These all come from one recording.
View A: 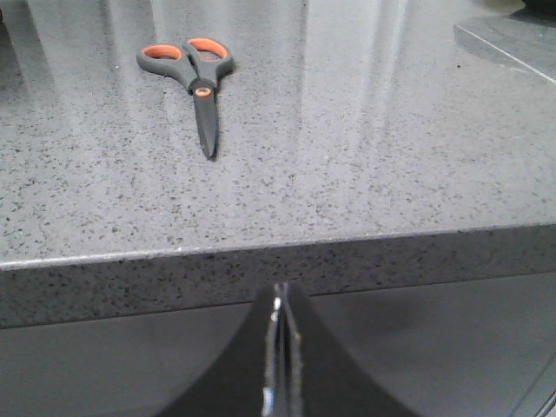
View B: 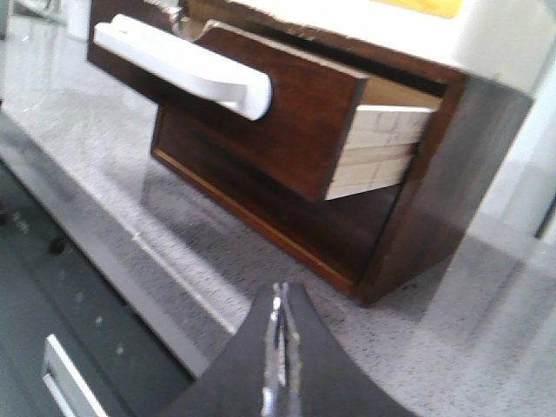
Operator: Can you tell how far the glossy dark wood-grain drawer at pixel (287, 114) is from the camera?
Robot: 0.272m
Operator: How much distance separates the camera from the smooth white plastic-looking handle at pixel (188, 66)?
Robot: 0.288m
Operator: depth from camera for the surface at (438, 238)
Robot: 0.459m
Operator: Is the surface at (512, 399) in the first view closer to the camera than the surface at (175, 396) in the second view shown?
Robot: Yep
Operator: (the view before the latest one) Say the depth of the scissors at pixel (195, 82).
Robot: 0.327m
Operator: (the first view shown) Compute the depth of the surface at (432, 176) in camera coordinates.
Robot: 0.248m
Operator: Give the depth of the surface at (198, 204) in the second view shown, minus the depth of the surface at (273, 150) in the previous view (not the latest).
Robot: 0.209m
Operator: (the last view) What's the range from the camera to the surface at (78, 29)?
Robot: 1.205m
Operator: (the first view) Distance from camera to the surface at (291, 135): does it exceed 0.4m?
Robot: Nope
